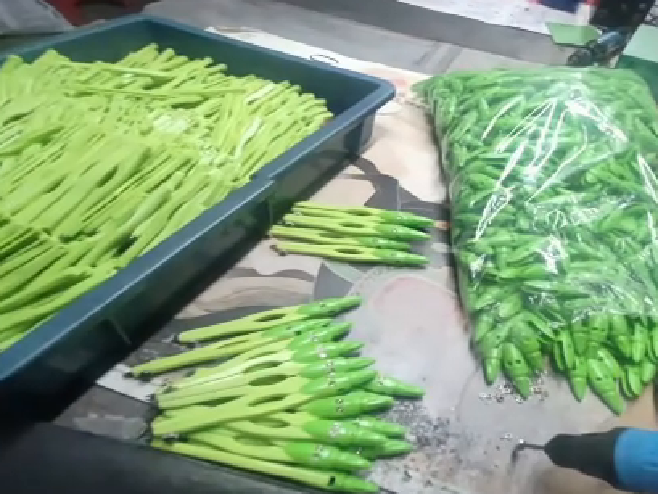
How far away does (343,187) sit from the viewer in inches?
18.67

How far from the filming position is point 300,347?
1.068 feet

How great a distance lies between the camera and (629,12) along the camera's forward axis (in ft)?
2.635

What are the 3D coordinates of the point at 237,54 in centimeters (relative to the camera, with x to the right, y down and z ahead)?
(-8.6, -25.8, 54.5)

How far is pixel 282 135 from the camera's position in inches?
17.69

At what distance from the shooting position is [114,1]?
2244mm

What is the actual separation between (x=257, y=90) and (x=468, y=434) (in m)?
0.426

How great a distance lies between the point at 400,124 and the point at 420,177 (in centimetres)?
11.0

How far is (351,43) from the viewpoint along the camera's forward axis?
2.357 ft

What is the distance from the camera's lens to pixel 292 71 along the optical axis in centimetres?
52.4

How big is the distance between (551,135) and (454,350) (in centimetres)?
25.4

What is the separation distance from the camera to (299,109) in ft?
1.578

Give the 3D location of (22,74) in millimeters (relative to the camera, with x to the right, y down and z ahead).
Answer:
(-227, -176, 454)

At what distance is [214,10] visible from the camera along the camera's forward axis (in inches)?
30.59

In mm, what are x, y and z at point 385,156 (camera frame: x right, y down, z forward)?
(59, -120, 507)
